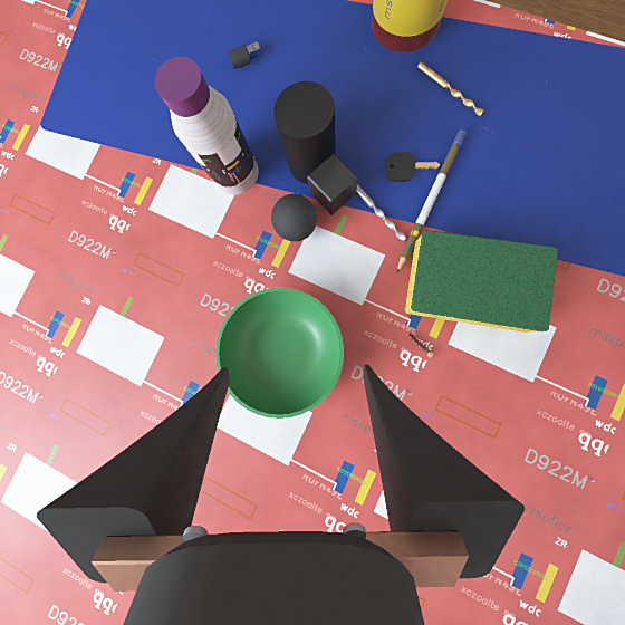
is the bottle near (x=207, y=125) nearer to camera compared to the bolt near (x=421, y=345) Yes.
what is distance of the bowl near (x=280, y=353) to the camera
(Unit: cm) 26.7 centimeters.
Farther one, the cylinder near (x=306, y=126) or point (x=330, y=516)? Point (x=330, y=516).
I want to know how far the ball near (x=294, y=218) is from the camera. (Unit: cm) 24.1 centimeters.
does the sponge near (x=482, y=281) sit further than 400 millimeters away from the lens No.
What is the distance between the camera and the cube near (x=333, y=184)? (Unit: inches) 9.8 inches.
